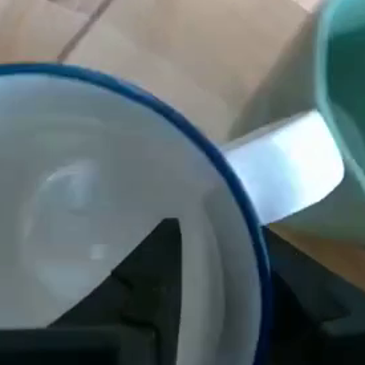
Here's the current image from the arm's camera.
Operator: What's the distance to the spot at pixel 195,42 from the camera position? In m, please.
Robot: Approx. 0.209 m.
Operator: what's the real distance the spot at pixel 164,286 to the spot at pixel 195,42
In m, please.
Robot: Approx. 0.163 m.
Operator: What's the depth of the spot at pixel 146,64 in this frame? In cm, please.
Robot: Approx. 20.2 cm.
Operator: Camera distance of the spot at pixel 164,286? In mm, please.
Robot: Approx. 72 mm.
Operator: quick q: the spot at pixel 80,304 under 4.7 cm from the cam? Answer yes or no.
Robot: No.
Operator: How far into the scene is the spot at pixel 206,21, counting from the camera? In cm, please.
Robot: Approx. 21.3 cm.
